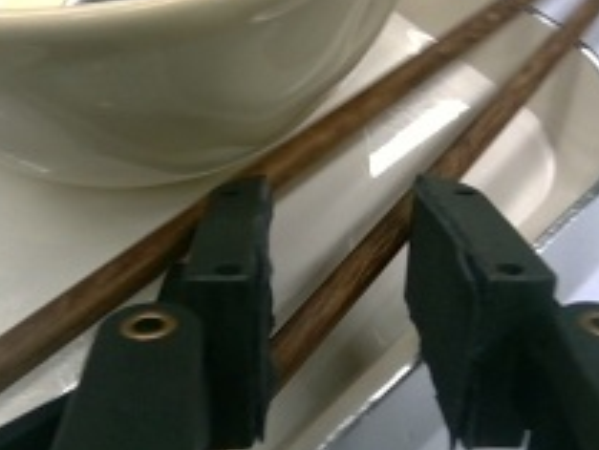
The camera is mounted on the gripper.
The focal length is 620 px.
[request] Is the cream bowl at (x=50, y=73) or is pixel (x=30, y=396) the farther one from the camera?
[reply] Pixel (x=30, y=396) is further.
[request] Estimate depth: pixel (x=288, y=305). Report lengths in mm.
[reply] Estimated at 124 millimeters.
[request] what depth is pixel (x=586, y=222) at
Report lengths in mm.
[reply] 136 millimeters.
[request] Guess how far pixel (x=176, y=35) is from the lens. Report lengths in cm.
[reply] I'd say 7.4 centimeters.
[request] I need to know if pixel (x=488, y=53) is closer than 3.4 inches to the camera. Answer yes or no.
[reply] no
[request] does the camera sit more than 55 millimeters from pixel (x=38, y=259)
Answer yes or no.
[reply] yes
